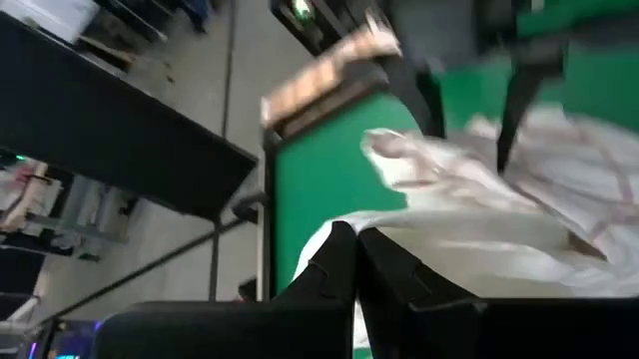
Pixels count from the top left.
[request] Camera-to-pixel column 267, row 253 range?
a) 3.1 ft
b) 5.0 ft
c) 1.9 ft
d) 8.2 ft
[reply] c
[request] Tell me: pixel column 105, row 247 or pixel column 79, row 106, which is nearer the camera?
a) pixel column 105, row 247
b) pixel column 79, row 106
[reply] b
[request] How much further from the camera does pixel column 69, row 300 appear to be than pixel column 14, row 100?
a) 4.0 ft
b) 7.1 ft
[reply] b
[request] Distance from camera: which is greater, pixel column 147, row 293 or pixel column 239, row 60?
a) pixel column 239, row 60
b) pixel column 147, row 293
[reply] a
